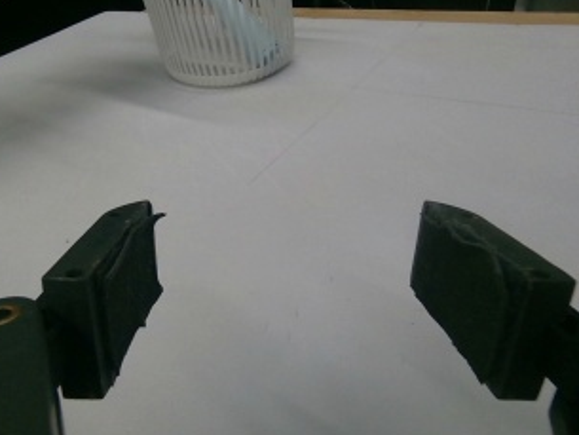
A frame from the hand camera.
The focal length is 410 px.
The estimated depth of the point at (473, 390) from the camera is 14.2 centimetres.
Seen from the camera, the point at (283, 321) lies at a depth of 16.8 centimetres.
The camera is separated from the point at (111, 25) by 55.7 centimetres.
